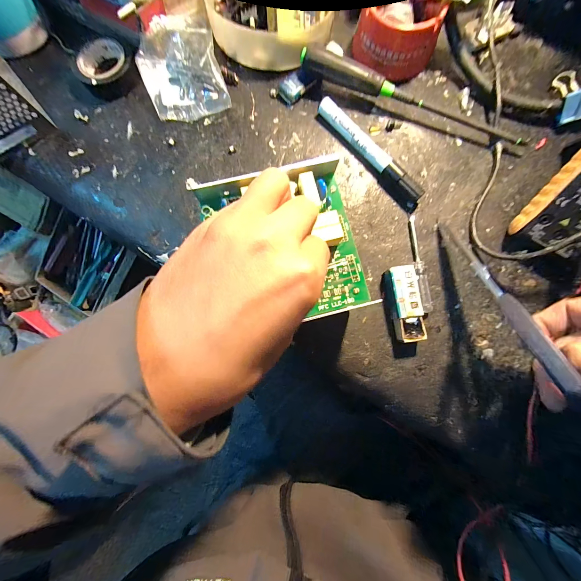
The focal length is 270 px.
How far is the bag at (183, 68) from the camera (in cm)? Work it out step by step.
Edges: (164, 15), (195, 121)
Real span across the line of sight ≈ 11.6 cm
Span in the image = √((195 - 164)² + (121 - 15)²) = 110 px
Distance from the camera = focal length · real span / span in the image = 270 · 11.6 / 110 = 28.5 cm
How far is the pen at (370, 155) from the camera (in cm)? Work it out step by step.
Edges: (320, 102), (419, 199)
Real span across the line of sight ≈ 14.1 cm
Span in the image = √((419 - 320)² + (199 - 102)²) = 139 px
Distance from the camera = focal length · real span / span in the image = 270 · 14.1 / 139 = 27.4 cm
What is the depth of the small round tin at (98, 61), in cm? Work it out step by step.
Edges: (74, 61), (129, 61)
Real span across the line of sight ≈ 5.9 cm
Span in the image = 129 - 74 = 55 px
Distance from the camera = focal length · real span / span in the image = 270 · 5.9 / 55 = 29.0 cm
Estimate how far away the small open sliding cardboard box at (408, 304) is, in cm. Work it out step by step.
Edges: (402, 265), (411, 342)
Real span across the line of sight ≈ 7.2 cm
Span in the image = √((411 - 402)² + (342 - 265)²) = 78 px
Distance from the camera = focal length · real span / span in the image = 270 · 7.2 / 78 = 24.9 cm
